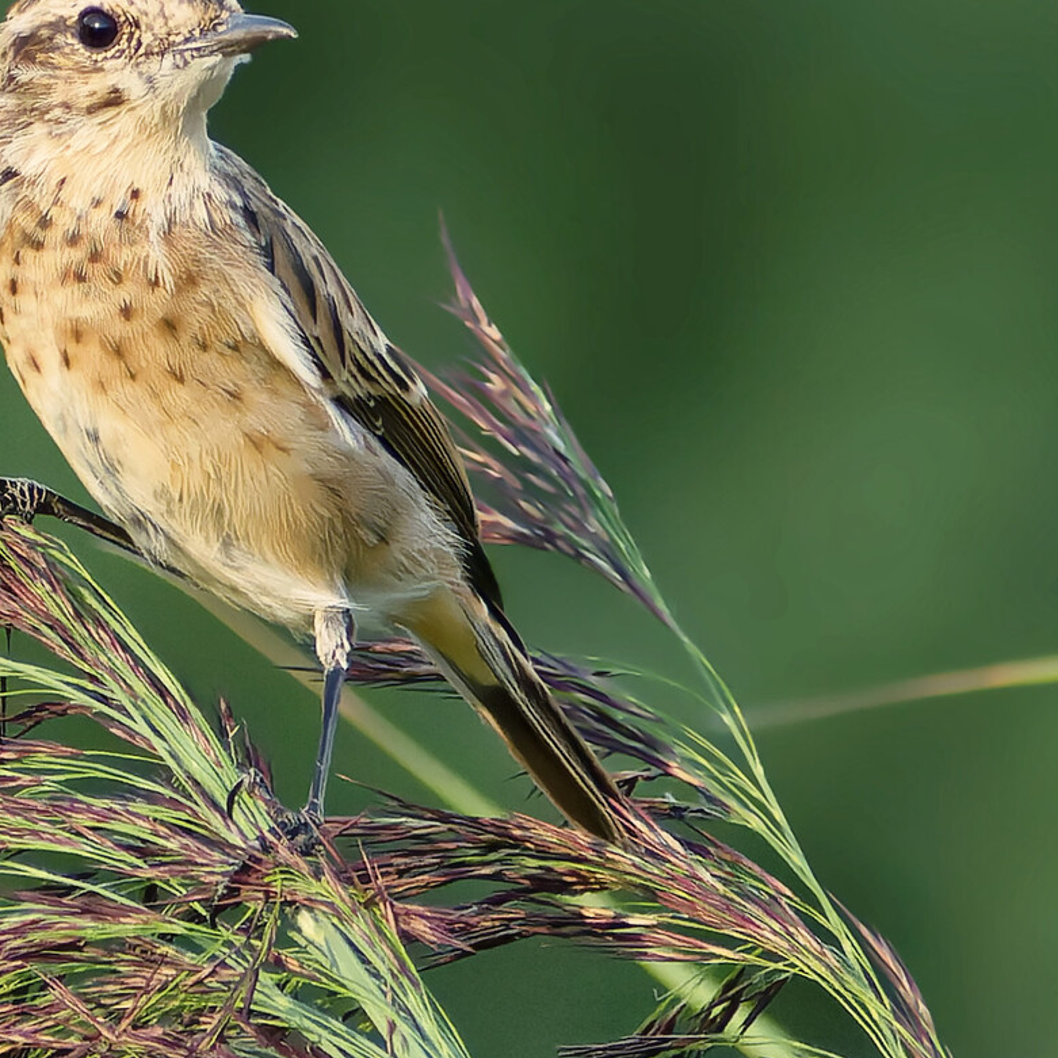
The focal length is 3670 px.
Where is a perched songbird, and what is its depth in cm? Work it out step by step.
Location: (220, 358)
Edge pixels: (4, 18), (595, 833)
Span in the image = √((595 − 4)² + (833 − 18)²) = 1007 px
Real span ≈ 11.4 cm
Distance from the camera = focal length × real span / span in the image = 3670 × 11.4 / 1007 = 41.5 cm
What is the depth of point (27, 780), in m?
0.348
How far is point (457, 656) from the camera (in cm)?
41.7
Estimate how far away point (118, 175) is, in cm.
41.9
